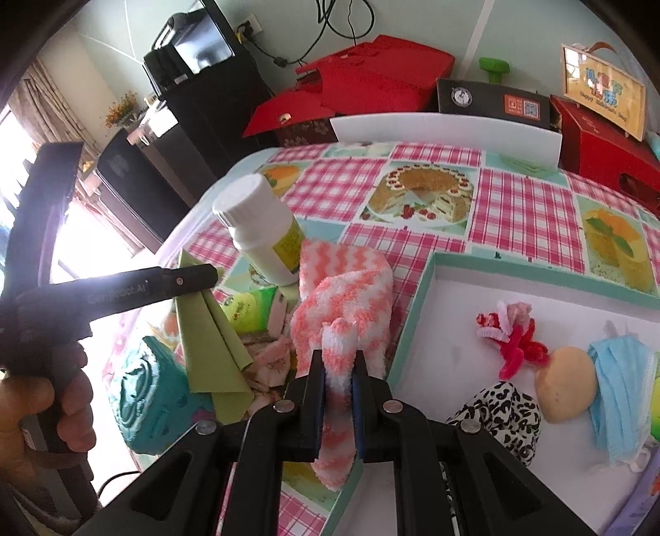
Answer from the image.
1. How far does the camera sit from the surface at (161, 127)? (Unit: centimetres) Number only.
67
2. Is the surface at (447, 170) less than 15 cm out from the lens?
No
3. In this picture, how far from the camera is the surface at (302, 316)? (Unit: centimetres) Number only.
14
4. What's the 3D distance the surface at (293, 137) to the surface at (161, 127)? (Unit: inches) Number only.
24
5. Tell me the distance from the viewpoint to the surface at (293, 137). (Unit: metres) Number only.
0.62
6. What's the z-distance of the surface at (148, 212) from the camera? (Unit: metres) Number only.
0.55
